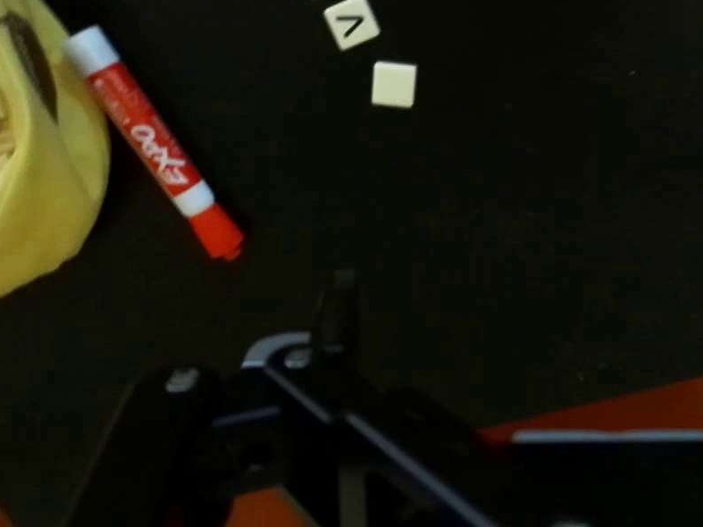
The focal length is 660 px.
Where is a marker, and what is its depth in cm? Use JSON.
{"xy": [87, 47], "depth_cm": 28.1}
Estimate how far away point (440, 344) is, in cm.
35.2
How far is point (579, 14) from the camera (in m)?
0.29
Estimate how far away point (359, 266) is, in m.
0.34
